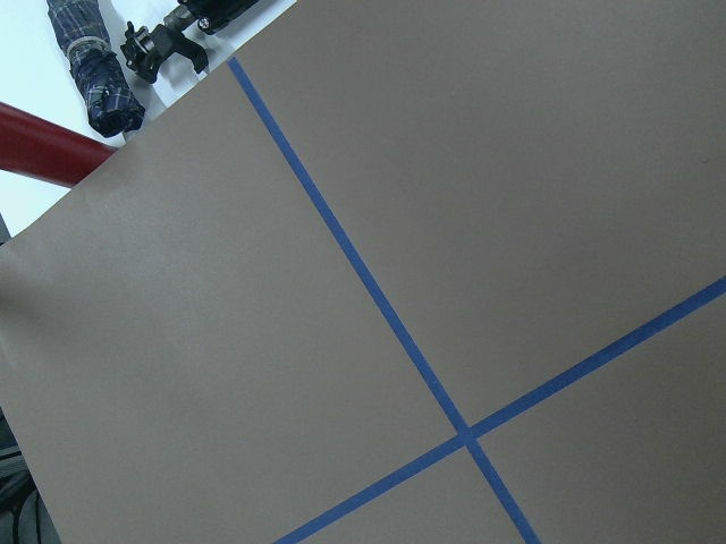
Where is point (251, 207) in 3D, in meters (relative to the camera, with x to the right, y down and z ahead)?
(-0.102, -0.061, 0.481)

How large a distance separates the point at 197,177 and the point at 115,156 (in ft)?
0.321

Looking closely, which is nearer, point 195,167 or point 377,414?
point 377,414

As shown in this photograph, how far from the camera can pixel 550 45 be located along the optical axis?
41.7cm

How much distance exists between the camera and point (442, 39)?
17.36 inches

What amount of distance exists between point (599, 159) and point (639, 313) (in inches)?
4.71

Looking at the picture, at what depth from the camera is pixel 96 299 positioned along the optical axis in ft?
1.709

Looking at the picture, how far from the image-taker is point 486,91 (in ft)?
1.406

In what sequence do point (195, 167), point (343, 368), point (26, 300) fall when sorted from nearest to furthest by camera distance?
1. point (343, 368)
2. point (195, 167)
3. point (26, 300)

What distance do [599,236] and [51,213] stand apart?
521mm

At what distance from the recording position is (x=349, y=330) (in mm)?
448

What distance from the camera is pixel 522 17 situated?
0.424 m

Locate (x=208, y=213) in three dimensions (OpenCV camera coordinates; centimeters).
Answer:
(-14.5, -5.8, 49.3)

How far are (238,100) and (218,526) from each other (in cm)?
38.8

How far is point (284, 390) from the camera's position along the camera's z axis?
1.512ft

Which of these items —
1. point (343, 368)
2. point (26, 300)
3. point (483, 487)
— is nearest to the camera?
point (483, 487)

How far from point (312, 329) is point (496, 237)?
17.3 cm

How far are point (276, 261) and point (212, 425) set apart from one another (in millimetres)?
160

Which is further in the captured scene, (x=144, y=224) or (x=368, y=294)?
(x=144, y=224)

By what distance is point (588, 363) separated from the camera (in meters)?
0.396

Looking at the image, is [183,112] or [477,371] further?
[183,112]

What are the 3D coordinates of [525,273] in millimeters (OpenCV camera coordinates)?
(127, -1, 412)

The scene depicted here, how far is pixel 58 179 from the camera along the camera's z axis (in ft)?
1.854
